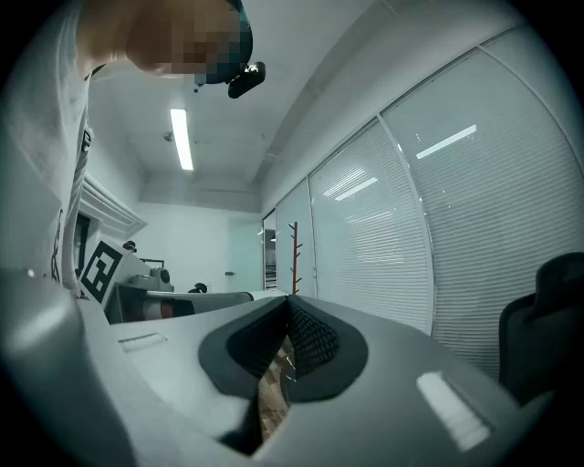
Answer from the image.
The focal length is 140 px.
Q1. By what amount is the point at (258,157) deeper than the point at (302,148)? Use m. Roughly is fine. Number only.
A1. 0.7

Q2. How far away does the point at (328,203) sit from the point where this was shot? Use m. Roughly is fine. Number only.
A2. 1.5

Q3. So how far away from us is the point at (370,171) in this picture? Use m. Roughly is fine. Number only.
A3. 1.1

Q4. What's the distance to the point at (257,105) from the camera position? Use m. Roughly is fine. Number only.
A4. 1.8

